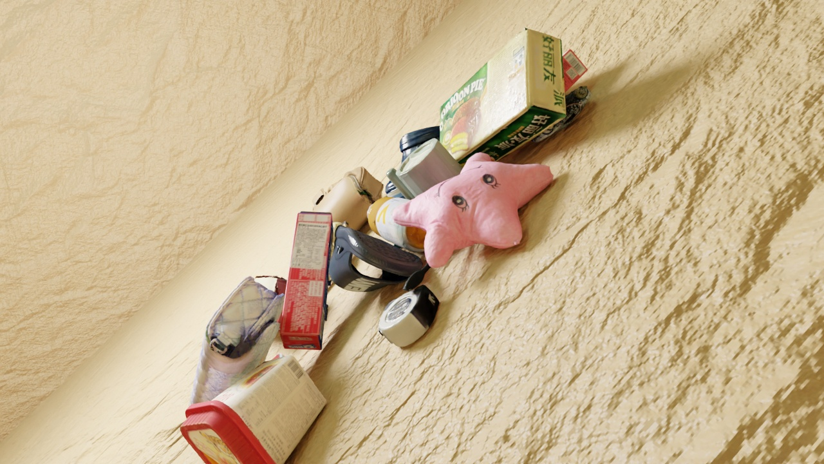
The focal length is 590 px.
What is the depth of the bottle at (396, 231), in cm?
87.0
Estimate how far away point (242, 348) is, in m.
0.741
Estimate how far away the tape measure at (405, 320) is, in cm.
68.0
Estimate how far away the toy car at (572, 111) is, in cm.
81.4
